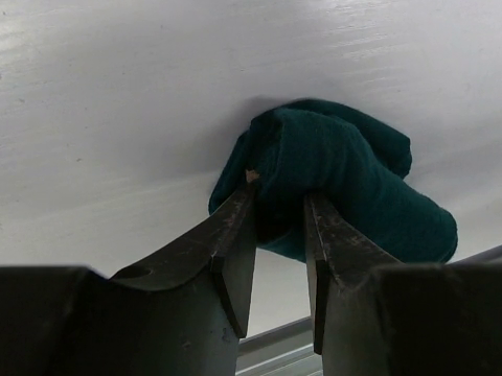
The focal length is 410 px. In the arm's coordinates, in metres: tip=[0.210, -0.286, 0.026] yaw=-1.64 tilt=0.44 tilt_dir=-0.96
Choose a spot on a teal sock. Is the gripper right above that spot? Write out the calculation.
Teal sock: pixel (345, 184)
Going straight down, the gripper lands at: (279, 192)
Gap right in the picture ~ 0.018 m
Gap up in the picture ~ 0.010 m
Picture right, in the arm's axes = (cos(yaw), sin(yaw)) = (cos(-1.64), sin(-1.64)) = (-0.069, -0.998)
Picture up, in the arm's axes = (-sin(yaw), cos(yaw)) = (0.998, -0.069)
Move = gap right * picture right + gap up * picture up = 0.018 * (-0.069, -0.998) + 0.010 * (0.998, -0.069) = (0.009, -0.019) m
New position = tip + move = (0.210, -0.286) + (0.009, -0.019) = (0.219, -0.305) m
Distance to move = sqrt(0.009**2 + (-0.019)**2) = 0.021 m
Lined up (within 0.02 m)? 0.021 >= 0.02, so no
